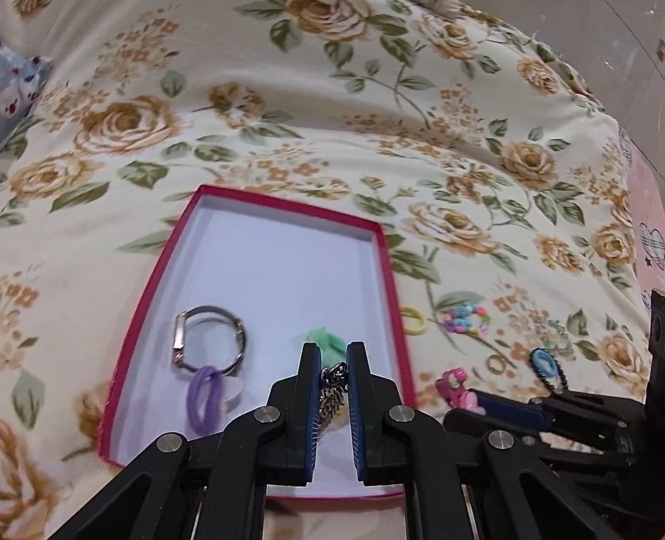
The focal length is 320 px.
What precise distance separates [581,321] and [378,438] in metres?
0.491

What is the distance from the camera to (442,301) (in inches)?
13.82

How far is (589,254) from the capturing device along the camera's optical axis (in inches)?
23.78

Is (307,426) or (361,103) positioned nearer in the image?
(307,426)

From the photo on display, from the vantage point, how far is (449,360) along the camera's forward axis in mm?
287

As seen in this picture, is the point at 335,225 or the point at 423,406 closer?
the point at 423,406

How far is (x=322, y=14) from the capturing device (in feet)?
1.430

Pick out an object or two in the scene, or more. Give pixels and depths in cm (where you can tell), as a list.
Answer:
- shallow red box (383,248): 34.0 cm
- flowered bedspread (277,87): 48.0 cm
- purple hair tie (205,399)
- watch (209,342): 23.6 cm

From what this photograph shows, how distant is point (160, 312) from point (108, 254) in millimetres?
105

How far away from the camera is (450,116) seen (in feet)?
1.940

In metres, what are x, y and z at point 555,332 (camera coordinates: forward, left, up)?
(0.357, -0.305, -0.085)

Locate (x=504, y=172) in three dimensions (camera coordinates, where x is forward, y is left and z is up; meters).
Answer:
(0.658, -0.408, 0.231)

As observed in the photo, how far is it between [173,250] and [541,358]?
0.420m

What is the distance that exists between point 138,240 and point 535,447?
1.185 ft

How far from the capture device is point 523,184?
666 mm

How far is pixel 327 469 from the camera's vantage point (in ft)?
0.632

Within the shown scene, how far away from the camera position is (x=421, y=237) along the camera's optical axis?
42.3 cm

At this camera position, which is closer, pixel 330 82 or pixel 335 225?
pixel 335 225
